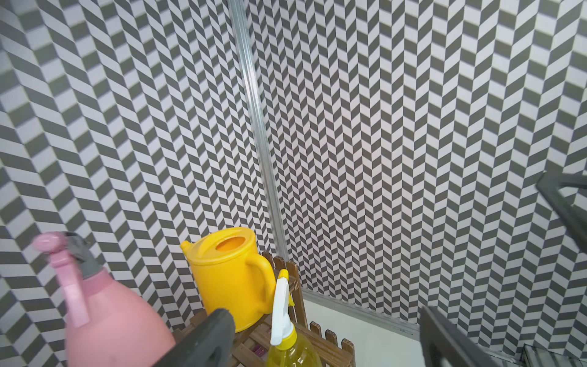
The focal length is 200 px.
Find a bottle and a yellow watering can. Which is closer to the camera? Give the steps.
Bottle: pixel (117, 333), depth ≈ 17.3 cm
Yellow watering can: pixel (233, 273), depth ≈ 25.4 cm
Compare the depths: 17.3 < 25.4
Closer to the camera: bottle
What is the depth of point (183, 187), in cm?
49.0
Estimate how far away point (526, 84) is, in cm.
35.4
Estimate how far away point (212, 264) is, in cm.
24.5
